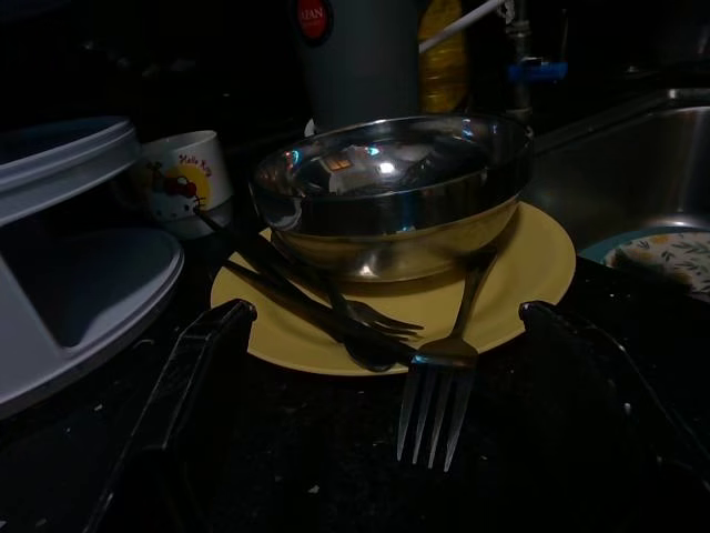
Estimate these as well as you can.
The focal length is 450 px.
Depth-wise, which is further back, the fork @ (438, 382) or the point at (29, 347)? If something is missing from the image, reply "skip".
Answer:
The point at (29, 347).
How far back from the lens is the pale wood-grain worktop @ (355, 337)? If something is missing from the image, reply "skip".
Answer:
skip
